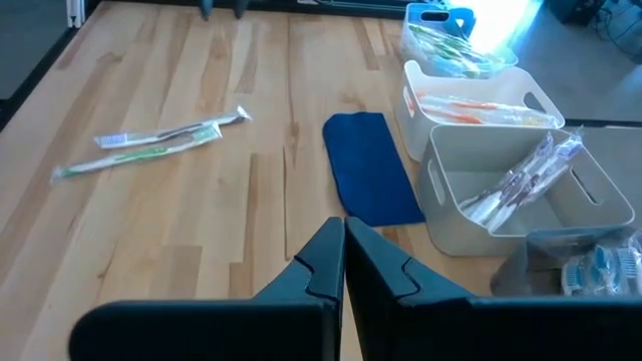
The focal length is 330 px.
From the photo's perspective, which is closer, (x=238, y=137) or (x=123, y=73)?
(x=238, y=137)

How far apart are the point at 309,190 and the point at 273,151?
0.078 m

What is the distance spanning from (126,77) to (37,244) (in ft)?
0.940

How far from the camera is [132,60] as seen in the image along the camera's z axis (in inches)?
21.07

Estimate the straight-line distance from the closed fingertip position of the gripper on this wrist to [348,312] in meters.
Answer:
0.241

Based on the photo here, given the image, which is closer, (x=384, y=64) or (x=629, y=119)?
(x=384, y=64)

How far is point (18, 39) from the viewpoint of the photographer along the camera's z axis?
0.537 m

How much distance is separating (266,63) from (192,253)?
0.362 meters

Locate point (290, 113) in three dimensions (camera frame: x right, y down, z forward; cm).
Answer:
(-4.3, -9.6, 49.2)

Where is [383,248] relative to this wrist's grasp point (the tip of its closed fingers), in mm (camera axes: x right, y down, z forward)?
(5, -1, -29)

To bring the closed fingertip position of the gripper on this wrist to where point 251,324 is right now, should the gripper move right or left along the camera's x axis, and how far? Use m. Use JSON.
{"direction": "left", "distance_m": 0.018}

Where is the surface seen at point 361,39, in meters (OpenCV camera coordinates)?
(0.085, -0.278, 0.655)

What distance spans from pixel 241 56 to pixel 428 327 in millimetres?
598

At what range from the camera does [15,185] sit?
1.205 ft

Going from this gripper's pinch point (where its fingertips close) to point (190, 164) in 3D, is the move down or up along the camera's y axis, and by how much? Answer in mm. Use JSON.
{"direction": "up", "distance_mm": 34}

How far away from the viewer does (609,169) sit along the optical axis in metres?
1.725

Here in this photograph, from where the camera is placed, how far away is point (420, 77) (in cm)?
48.4

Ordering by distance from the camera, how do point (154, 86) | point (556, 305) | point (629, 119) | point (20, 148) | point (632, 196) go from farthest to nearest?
point (629, 119) > point (632, 196) > point (154, 86) > point (20, 148) > point (556, 305)

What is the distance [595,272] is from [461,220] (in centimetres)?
14.9

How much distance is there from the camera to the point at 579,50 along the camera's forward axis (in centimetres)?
254.7

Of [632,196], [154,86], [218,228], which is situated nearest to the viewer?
[218,228]

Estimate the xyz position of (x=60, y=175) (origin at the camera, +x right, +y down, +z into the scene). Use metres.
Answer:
(-0.306, -0.002, 0.381)

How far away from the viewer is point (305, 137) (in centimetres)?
46.5

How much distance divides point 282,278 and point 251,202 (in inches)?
12.98

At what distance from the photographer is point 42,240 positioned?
0.331 metres

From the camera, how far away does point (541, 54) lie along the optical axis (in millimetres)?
2449

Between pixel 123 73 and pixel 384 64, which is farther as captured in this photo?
pixel 384 64
